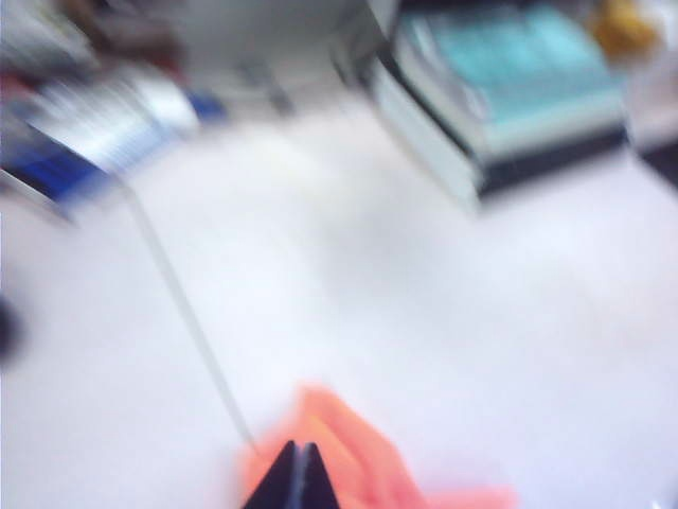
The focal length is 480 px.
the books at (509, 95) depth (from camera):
53 cm
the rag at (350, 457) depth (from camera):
36 cm
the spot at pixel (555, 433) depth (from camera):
41 cm
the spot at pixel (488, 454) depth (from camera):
39 cm
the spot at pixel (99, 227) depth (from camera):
44 cm
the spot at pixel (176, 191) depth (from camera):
48 cm
